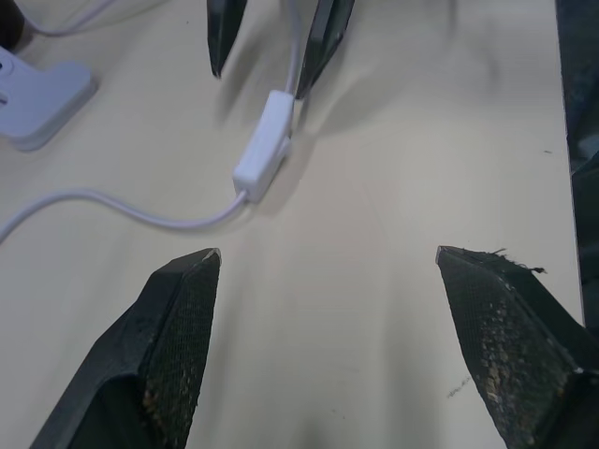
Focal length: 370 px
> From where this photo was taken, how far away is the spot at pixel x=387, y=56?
around 22.2 cm
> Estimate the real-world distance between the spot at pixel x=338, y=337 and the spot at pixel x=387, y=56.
around 17.0 cm
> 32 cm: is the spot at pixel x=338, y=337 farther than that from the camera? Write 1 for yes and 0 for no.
0
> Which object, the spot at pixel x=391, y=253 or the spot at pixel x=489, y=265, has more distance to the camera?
the spot at pixel x=391, y=253
